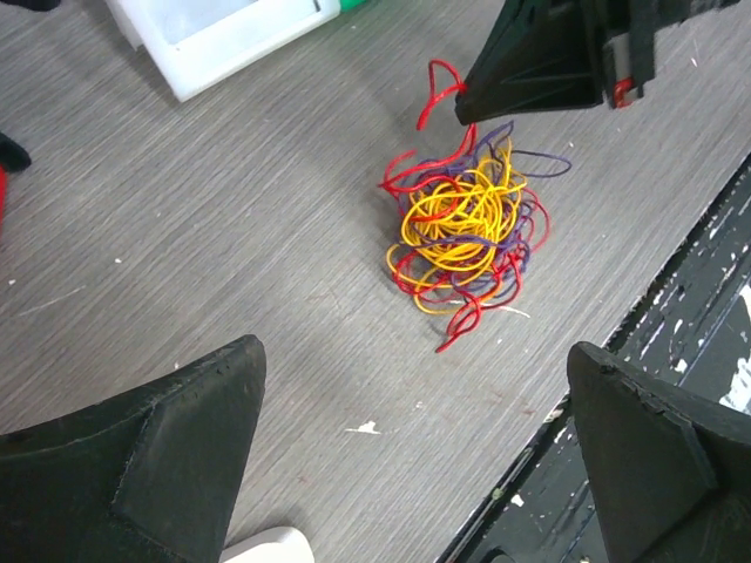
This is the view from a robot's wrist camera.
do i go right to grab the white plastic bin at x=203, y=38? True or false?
false
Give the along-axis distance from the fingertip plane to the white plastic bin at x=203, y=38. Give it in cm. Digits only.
21.4
